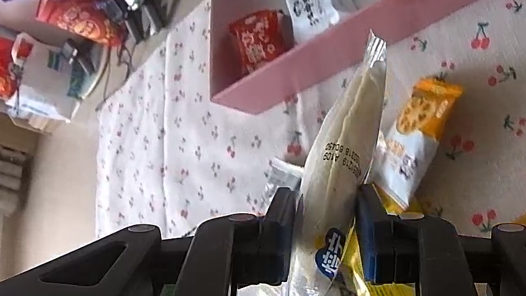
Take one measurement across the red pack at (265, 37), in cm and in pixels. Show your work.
True span ≈ 3.6 cm
Edge pixels: (237, 48), (281, 31)
Span in pixels = √((281 − 237)² + (48 − 31)²) = 47 px
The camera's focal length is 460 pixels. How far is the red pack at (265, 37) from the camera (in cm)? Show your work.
Distance = focal length × true span ÷ span in pixels = 460 × 3.6 ÷ 47 = 35.2 cm
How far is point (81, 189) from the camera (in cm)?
156.4
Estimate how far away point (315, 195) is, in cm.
12.2
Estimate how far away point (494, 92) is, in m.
0.24
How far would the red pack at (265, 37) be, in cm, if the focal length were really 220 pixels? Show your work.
Distance = focal length × true span ÷ span in pixels = 220 × 3.6 ÷ 47 = 16.9 cm
